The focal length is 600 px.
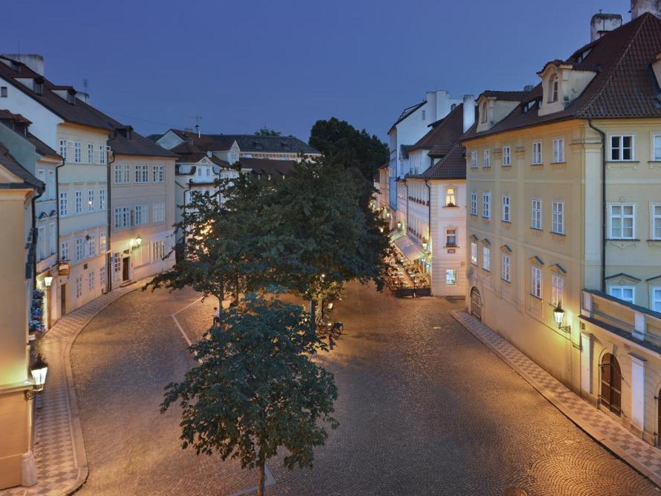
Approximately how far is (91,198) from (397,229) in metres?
28.7

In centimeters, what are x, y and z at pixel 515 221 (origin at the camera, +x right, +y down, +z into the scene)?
(847, -119, 2626)

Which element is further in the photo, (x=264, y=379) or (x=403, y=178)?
(x=403, y=178)

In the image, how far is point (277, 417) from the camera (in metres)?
11.8

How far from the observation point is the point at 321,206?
27.5 metres

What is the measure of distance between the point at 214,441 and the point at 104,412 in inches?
410

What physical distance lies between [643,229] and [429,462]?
429 inches

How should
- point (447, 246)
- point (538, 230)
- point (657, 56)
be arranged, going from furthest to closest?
1. point (447, 246)
2. point (538, 230)
3. point (657, 56)

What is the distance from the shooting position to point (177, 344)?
29211 millimetres

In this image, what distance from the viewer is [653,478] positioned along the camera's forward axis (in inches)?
569

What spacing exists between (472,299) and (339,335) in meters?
8.73

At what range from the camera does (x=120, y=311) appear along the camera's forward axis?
120ft

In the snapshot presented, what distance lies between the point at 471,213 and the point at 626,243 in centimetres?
1400

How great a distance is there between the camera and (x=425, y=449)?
1691 centimetres

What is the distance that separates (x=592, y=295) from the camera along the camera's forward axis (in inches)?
767

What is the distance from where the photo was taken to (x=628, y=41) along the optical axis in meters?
21.6

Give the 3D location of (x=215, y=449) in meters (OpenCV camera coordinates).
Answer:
(-3.23, 5.82, 18.16)

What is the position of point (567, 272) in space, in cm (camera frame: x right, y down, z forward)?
(874, 91, 2103)

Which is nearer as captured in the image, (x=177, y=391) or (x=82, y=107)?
(x=177, y=391)

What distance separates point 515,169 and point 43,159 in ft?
70.2

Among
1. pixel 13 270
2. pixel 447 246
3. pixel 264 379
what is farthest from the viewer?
pixel 447 246

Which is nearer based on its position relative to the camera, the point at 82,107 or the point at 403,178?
the point at 82,107

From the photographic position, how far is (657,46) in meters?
21.0
